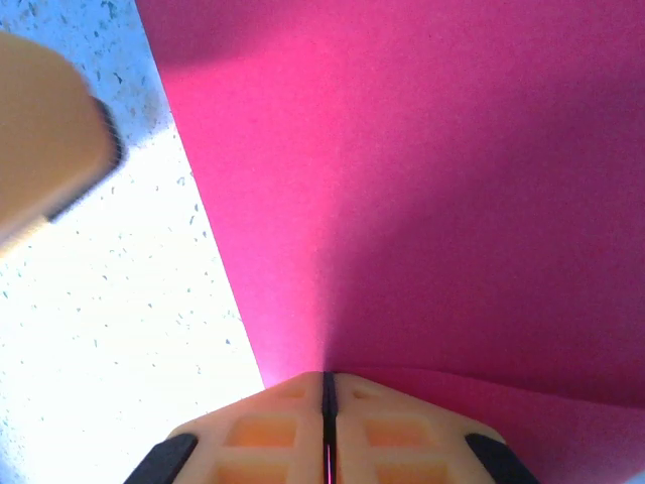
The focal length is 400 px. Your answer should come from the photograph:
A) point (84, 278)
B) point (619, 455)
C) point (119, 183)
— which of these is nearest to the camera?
point (619, 455)

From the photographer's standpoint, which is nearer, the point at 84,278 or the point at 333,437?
the point at 333,437

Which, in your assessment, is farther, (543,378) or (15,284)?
(15,284)

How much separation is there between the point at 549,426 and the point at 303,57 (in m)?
0.078

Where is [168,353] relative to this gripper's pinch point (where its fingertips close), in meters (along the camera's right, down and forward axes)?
(-0.052, 0.000, 0.034)

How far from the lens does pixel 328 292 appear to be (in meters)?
0.085

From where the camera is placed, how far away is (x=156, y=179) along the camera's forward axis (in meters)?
0.105

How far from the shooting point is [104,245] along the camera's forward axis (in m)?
0.128

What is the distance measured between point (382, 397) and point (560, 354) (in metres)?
0.032

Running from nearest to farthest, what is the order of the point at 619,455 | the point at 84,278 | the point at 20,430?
1. the point at 619,455
2. the point at 84,278
3. the point at 20,430

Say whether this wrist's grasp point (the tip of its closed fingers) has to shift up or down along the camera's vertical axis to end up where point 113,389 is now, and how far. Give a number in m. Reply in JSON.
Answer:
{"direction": "down", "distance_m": 0.023}

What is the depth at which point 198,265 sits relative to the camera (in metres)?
0.106

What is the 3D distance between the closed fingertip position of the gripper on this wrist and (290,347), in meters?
0.014

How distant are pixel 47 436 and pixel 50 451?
0.043ft

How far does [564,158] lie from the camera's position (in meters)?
0.056

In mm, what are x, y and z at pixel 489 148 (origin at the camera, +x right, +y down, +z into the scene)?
(26, -15, 61)

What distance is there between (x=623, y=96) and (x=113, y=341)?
159mm

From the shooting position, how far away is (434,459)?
57 millimetres

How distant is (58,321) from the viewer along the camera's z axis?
164mm

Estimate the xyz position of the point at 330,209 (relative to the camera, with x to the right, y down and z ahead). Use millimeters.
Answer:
(1, -7, 79)

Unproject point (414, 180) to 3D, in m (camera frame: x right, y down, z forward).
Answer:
(0.016, -0.011, 0.068)

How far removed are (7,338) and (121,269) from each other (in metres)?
0.131

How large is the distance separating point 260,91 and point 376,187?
0.099 feet

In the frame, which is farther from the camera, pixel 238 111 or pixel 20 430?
pixel 20 430

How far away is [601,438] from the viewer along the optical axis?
65mm

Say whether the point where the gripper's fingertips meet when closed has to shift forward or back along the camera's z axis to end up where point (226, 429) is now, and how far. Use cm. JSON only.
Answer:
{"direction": "back", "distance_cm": 2.8}

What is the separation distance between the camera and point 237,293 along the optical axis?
100mm
